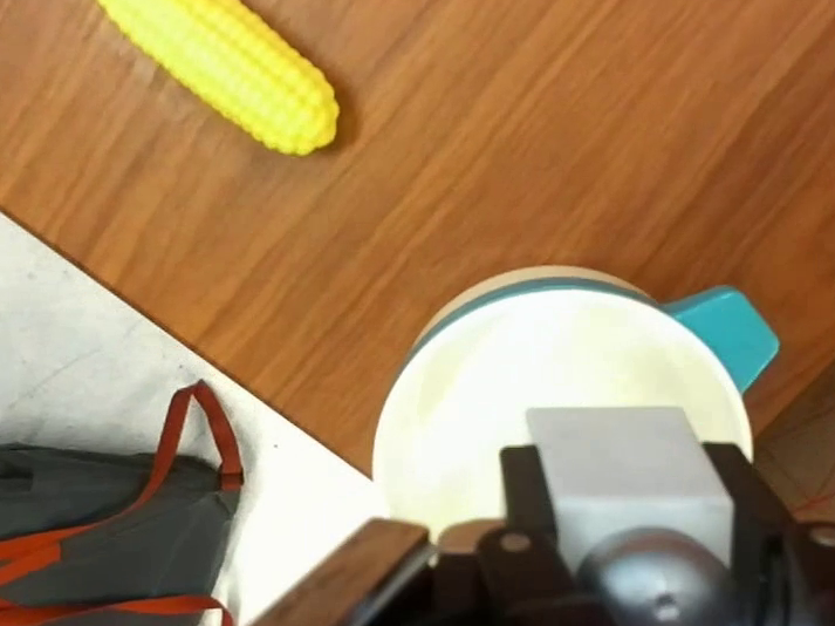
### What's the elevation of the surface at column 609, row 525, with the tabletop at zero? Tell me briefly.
Relative to the tabletop, the height of the surface at column 609, row 525 is 190 mm.

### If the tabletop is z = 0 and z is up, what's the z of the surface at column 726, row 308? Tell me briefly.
Measured up from the tabletop, the surface at column 726, row 308 is at 53 mm.

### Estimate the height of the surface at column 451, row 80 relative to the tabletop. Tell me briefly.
Measured up from the tabletop, the surface at column 451, row 80 is at 0 mm.

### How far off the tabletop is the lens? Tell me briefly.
The lens's height over the tabletop is 319 mm.

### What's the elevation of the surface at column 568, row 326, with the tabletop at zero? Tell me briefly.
Relative to the tabletop, the height of the surface at column 568, row 326 is 114 mm.

